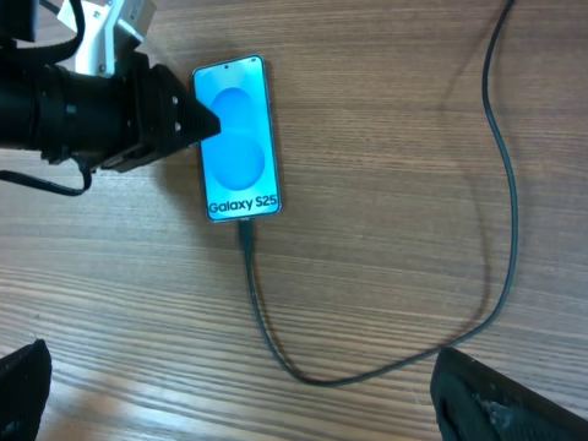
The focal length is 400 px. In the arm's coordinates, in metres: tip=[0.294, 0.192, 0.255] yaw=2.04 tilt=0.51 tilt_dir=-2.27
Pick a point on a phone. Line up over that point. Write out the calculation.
Phone: pixel (229, 81)
Spot straight below the gripper: (307, 269)
Gap right in the picture ≈ -0.070 m
Gap up in the picture ≈ 0.172 m
Picture right, in the arm's axes = (cos(yaw), sin(yaw)) = (cos(2.04), sin(2.04)) = (-0.452, 0.892)
Picture up, in the arm's axes = (-sin(yaw), cos(yaw)) = (-0.892, -0.452)
Move = gap right × picture right + gap up × picture up = -0.070 × (-0.452, 0.892) + 0.172 × (-0.892, -0.452) = (-0.122, -0.140) m
New position = tip + move = (0.294, 0.192) + (-0.122, -0.140) = (0.172, 0.052) m
Distance to move = √((-0.122)² + (-0.140)²) = 0.186 m
Lined up before moving (within 0.02 m)? 0.186 ≥ 0.02, so no
